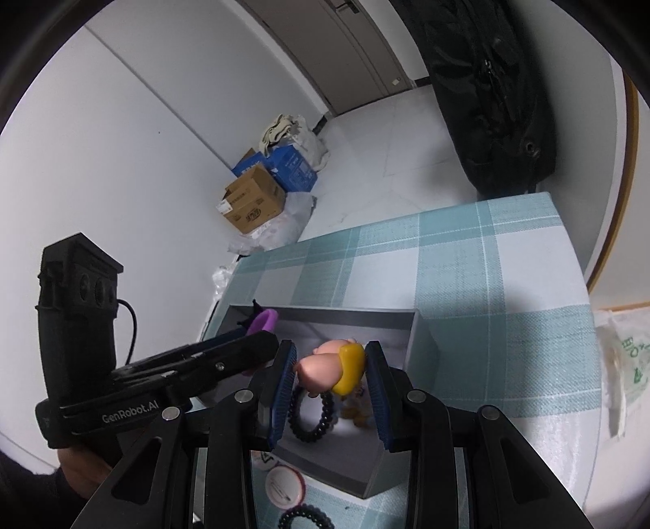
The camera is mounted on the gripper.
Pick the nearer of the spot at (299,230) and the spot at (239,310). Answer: spot at (239,310)
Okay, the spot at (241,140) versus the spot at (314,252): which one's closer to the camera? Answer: spot at (314,252)
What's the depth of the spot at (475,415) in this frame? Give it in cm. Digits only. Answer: 6.6
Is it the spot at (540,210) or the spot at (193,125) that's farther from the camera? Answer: spot at (193,125)
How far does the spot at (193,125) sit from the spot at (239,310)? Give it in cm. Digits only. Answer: 134.3
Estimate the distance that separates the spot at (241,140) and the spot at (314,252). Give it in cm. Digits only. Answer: 140.1
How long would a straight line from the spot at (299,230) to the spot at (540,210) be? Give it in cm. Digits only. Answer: 106.0
